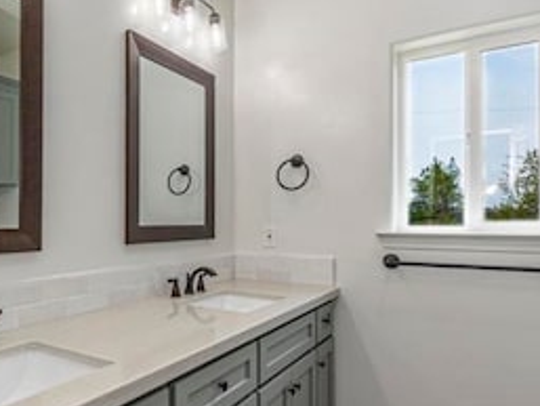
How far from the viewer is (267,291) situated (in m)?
2.28

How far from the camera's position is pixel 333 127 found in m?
2.45

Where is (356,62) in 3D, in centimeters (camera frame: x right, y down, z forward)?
(37, -68, 242)

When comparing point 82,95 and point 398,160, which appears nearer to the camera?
point 82,95

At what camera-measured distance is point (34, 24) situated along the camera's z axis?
1381 mm

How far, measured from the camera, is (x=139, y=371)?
1.00 meters

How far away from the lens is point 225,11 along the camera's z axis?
8.62 feet

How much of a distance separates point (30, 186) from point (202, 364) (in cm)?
76

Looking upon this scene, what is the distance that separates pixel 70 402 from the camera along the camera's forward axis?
2.64ft

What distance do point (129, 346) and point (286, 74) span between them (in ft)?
5.84

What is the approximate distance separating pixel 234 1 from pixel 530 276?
197 centimetres

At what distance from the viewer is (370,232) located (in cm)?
237

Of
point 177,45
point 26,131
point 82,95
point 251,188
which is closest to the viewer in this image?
point 26,131

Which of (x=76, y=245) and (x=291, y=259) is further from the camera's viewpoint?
(x=291, y=259)

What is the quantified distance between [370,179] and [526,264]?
68 centimetres

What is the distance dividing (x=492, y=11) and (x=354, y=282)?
1.29m

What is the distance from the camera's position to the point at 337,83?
2.45 metres

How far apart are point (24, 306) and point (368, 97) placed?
1.78 metres

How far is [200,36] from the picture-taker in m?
2.31

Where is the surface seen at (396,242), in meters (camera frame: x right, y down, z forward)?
(0.52, 0.18, 2.32)

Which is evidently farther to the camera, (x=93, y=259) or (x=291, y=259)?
(x=291, y=259)

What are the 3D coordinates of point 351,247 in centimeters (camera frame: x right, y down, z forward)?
(35, 21, 240)

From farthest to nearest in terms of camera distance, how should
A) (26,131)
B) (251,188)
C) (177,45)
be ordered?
(251,188), (177,45), (26,131)
